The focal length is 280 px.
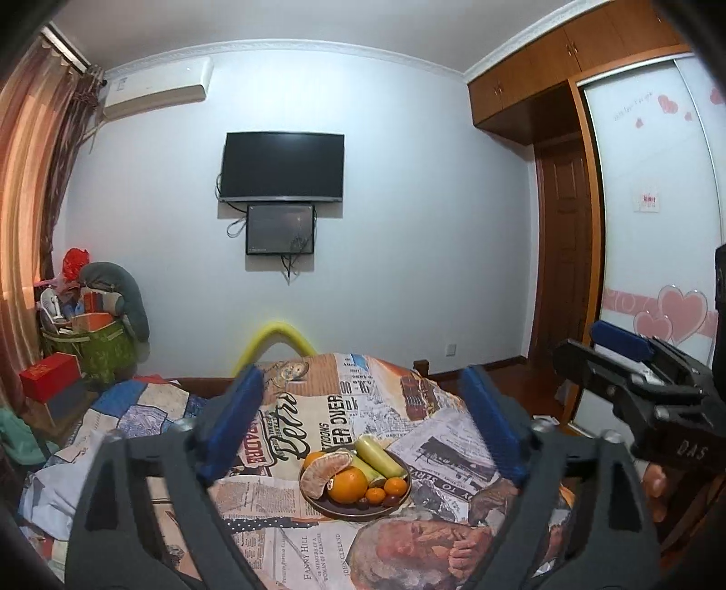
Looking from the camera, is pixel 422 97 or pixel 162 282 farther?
pixel 422 97

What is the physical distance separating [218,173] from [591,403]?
246.2cm

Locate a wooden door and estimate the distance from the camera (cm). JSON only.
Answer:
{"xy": [566, 272], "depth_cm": 179.3}

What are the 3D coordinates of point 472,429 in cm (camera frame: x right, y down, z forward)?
(26.0, 32.8, 57.5)

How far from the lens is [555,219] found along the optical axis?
1.860 m

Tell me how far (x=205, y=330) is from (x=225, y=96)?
1.520 m

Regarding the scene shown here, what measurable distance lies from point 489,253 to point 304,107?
1.719 m

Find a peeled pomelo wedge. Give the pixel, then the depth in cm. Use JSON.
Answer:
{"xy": [325, 472], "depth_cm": 36.7}

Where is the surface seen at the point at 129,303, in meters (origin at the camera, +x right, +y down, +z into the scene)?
(-1.378, 0.064, 1.208)

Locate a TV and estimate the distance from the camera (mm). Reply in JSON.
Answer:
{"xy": [282, 165], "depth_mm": 1444}

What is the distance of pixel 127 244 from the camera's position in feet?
4.160

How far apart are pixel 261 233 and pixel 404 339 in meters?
1.163

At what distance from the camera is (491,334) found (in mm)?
2161

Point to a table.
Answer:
(282, 540)

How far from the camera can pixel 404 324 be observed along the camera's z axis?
6.192 feet

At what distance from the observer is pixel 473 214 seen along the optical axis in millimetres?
1937

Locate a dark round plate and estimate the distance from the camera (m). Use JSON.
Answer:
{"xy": [349, 512], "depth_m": 0.332}

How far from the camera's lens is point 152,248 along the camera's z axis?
4.378 ft

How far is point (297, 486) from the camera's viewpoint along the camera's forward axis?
38.8cm

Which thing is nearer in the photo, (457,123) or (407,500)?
(407,500)

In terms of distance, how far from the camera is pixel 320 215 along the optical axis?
162.1 centimetres

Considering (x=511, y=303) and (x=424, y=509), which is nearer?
(x=424, y=509)
